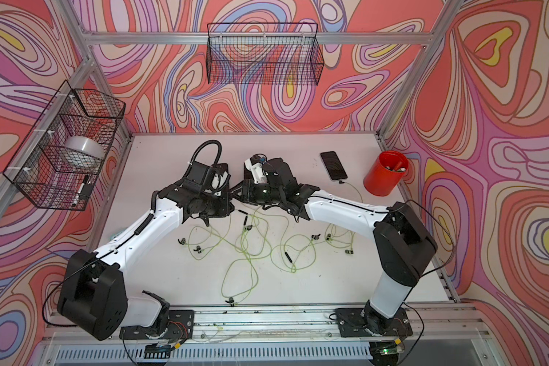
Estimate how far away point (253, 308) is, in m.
0.788
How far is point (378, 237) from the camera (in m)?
0.474
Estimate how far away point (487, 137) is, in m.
0.726
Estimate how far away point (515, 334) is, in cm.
66.4
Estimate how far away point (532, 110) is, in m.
0.610
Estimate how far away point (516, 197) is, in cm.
64.8
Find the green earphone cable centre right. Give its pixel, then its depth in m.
(283, 244), 0.899 m
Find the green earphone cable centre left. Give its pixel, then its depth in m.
(237, 301), 0.796 m
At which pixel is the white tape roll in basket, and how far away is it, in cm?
(87, 145), 75.4 cm
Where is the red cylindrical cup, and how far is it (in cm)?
(389, 167), 101.3 cm
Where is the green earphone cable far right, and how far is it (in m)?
(348, 249), 0.886 m
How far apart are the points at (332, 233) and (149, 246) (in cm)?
64.9
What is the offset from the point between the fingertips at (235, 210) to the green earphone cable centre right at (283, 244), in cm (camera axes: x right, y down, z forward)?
16.2, 12.7, 7.3
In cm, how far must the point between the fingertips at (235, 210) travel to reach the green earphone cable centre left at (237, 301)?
26.6
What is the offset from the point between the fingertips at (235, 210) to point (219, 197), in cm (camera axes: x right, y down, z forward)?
-4.1, -5.4, -7.7
